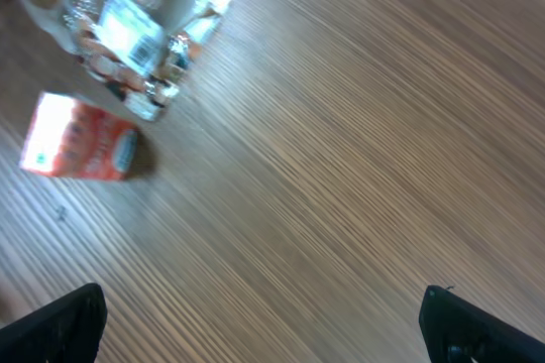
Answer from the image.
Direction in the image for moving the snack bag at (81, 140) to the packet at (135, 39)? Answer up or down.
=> up
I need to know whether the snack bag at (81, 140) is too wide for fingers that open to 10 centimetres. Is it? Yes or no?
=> no
